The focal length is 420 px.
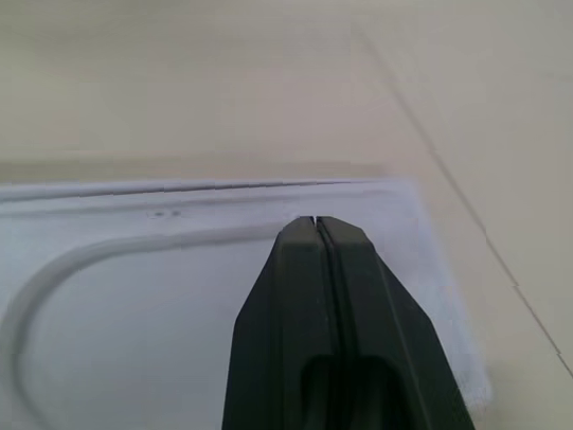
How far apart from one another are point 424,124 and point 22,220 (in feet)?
0.613

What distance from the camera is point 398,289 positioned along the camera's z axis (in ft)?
0.230

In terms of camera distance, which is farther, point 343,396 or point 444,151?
point 444,151

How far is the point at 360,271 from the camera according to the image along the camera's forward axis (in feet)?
0.230

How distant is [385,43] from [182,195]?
0.164 metres

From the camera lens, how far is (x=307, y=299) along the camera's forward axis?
2.58 inches

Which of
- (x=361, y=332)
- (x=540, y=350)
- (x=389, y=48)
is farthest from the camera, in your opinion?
(x=389, y=48)

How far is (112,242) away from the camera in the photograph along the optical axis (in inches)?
4.91

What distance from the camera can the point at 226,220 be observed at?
13.9 centimetres

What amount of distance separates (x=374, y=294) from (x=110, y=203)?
0.096 m

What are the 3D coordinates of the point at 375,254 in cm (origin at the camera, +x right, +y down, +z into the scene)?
(1.6, 0.7, 7.4)

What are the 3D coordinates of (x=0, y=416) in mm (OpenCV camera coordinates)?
(-68, 48, 99)

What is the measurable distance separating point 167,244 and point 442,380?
9.2 centimetres

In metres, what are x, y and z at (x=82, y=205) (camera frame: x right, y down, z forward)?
(-0.064, -0.003, 0.128)

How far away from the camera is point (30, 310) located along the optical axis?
11.0 cm

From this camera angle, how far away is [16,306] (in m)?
0.110

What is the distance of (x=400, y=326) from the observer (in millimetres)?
64

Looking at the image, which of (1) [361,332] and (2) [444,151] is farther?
(2) [444,151]

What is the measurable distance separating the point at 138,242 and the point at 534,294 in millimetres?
175

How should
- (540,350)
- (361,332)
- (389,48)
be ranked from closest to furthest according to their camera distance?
(361,332) < (540,350) < (389,48)

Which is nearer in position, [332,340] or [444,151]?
[332,340]

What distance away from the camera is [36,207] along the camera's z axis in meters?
0.124
